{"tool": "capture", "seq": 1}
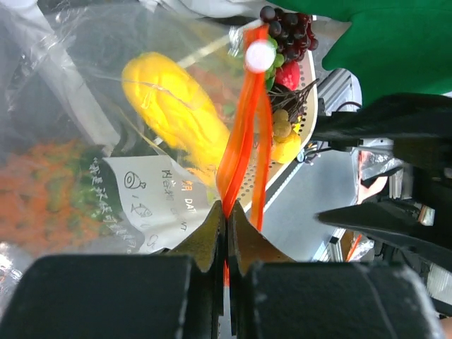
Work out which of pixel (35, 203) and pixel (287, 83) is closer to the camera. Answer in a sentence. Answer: That's pixel (35, 203).
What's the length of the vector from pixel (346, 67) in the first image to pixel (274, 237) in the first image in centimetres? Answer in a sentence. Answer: I get 45.1 centimeters.
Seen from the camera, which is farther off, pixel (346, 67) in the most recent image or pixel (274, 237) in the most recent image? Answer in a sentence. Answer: Pixel (274, 237) in the most recent image is further.
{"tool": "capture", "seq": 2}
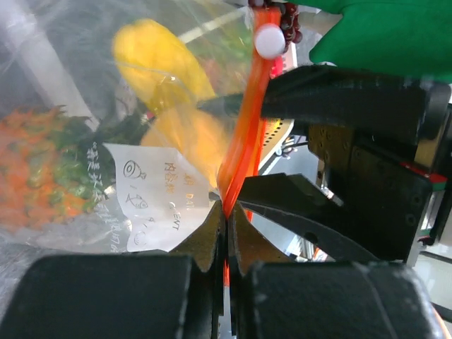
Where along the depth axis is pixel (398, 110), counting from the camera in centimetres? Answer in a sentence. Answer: It's about 10.4 centimeters away.
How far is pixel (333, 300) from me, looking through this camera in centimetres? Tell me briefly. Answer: Roughly 3.1 centimeters from the viewpoint.
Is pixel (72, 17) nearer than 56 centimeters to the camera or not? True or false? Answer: True
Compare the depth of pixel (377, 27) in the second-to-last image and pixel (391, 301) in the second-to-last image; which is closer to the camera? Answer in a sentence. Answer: It looks like pixel (391, 301) in the second-to-last image is nearer.
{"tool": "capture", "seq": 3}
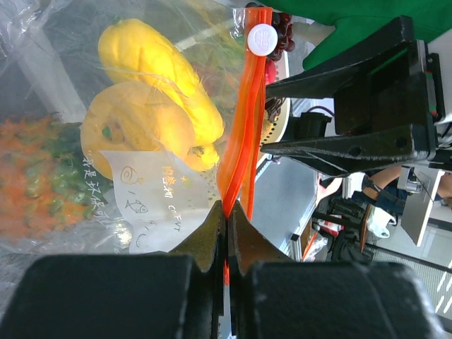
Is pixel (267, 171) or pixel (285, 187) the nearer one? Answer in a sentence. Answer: That's pixel (267, 171).
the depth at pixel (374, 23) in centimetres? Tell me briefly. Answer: Roughly 29.3 centimeters from the viewpoint.
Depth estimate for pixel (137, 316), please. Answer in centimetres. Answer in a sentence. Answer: The camera is 3.0 centimeters from pixel (137, 316).
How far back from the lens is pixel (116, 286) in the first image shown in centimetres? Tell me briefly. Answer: Looks like 3.2 centimeters.
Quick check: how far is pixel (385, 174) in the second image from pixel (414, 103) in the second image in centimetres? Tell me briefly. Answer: Best guess: 4.3 centimeters.
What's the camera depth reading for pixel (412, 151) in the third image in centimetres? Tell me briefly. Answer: 17.2 centimeters or so.
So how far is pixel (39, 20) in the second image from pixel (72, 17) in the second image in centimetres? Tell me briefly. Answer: About 3.1 centimeters.
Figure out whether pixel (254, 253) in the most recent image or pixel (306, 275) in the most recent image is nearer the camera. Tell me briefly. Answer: Pixel (306, 275) in the most recent image.
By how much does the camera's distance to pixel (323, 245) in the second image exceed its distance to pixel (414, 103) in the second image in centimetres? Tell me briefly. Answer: About 5.4 centimeters further away.
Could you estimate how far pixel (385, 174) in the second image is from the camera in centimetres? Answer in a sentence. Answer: Pixel (385, 174) in the second image sits about 13.2 centimeters away.
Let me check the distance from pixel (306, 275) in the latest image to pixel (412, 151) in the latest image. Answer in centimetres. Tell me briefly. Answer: About 17.6 centimeters apart.
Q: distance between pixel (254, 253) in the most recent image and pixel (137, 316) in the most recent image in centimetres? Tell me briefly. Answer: Roughly 5.5 centimeters.
